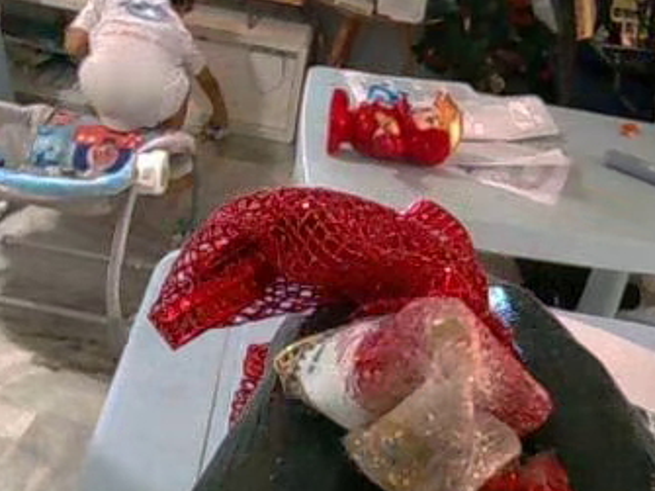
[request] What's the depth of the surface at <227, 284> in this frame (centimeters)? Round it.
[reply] 7 cm
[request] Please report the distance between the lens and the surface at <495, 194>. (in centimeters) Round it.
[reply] 108 cm
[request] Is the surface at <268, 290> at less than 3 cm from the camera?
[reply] no
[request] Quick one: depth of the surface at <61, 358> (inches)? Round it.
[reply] 52 in
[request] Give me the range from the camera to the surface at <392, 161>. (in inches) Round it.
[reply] 43 in
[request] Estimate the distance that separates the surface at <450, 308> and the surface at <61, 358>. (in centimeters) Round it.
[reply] 136 cm
